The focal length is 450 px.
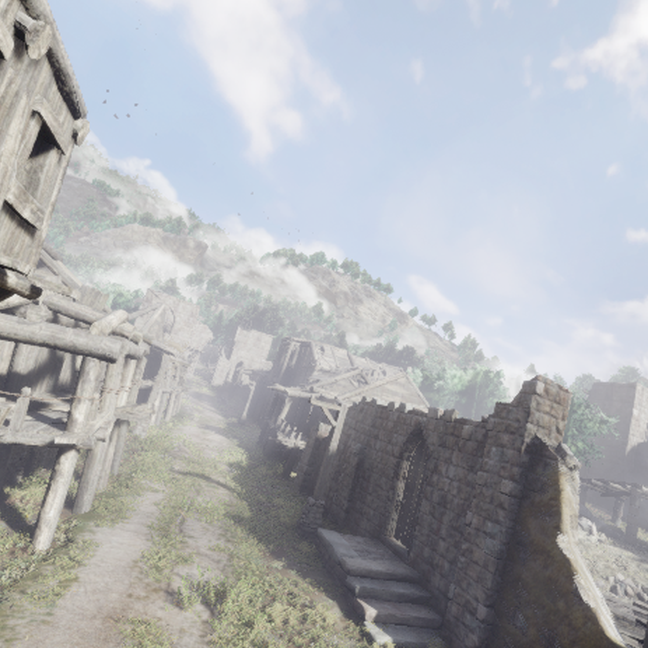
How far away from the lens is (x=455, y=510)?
484 inches

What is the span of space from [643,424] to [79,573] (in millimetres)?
38966

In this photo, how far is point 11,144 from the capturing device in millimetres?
5823

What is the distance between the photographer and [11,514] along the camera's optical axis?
12064 mm

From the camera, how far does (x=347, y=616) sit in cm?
1099

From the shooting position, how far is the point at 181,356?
38.6 m

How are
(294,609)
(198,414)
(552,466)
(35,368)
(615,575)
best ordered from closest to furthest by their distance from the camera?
(552,466) → (294,609) → (35,368) → (615,575) → (198,414)

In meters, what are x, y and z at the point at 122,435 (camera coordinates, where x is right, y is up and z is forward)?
(-7.48, -4.28, 17.87)

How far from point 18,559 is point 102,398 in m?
4.60

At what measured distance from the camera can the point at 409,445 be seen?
1573cm

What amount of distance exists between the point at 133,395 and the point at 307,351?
34401 millimetres

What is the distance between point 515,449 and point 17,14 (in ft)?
37.9

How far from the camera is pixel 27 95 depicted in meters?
5.92

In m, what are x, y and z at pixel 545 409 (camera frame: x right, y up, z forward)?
(5.60, -2.16, 10.67)

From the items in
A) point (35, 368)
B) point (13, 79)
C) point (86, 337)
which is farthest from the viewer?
point (35, 368)

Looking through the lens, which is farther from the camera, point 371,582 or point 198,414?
point 198,414

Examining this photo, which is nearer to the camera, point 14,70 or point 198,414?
point 14,70

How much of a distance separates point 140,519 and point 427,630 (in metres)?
8.39

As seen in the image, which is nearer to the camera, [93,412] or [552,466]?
[552,466]

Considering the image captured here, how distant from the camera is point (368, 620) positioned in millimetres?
10610

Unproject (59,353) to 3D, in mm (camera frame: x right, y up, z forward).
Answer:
(-8429, -986, 15568)

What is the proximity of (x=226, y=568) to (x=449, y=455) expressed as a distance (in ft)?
22.6

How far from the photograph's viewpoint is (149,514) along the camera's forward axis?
45.7ft
